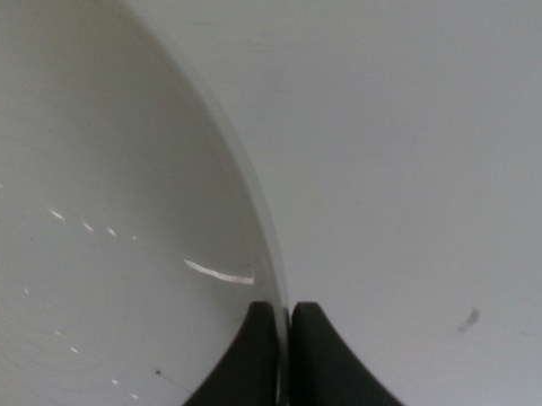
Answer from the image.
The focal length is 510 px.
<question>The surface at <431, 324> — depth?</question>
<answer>0.246 m</answer>
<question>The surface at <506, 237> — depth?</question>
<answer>0.238 m</answer>
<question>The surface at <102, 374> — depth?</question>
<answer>0.158 m</answer>
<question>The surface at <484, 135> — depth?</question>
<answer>0.238 m</answer>
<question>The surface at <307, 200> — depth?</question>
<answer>0.252 m</answer>
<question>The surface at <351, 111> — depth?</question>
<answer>0.247 m</answer>
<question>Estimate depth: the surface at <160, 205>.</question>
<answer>0.149 m</answer>
